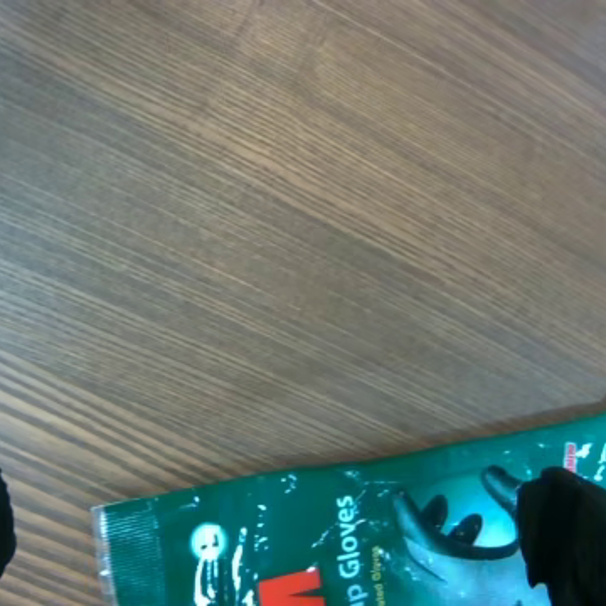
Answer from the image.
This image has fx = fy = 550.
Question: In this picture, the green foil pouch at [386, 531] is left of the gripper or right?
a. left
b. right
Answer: b

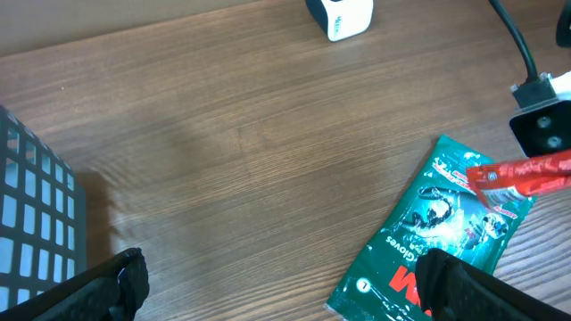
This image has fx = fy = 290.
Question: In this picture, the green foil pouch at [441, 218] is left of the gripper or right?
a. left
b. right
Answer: b

